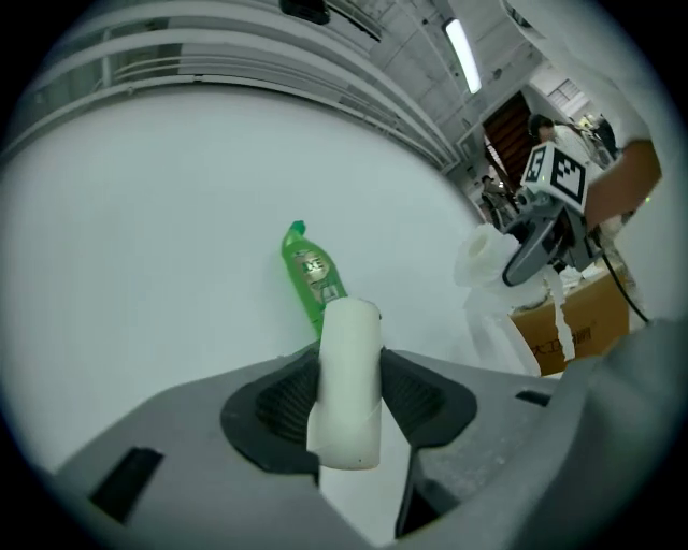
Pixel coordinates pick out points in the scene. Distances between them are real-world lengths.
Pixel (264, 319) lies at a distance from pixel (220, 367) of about eleven centimetres.
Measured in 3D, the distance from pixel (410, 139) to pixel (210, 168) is two hundred twenty-nine centimetres.
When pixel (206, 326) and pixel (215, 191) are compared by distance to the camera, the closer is pixel (206, 326).
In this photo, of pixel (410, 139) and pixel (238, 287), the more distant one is pixel (410, 139).
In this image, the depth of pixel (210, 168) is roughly thirty-one centimetres.
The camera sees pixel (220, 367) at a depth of nineteen centimetres.
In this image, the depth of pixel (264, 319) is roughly twenty-six centimetres.
